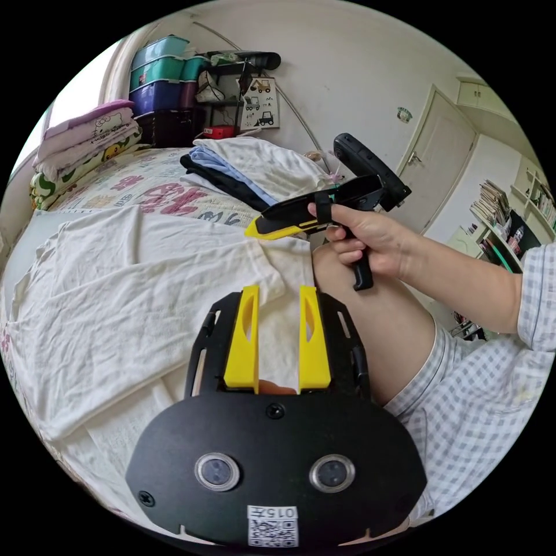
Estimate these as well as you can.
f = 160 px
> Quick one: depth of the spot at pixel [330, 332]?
0.082m
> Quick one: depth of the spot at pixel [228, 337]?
0.079m
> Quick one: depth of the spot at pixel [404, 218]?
2.088m
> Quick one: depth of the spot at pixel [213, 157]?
0.397m
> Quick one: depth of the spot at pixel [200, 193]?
0.421m
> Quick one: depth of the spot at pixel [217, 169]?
0.408m
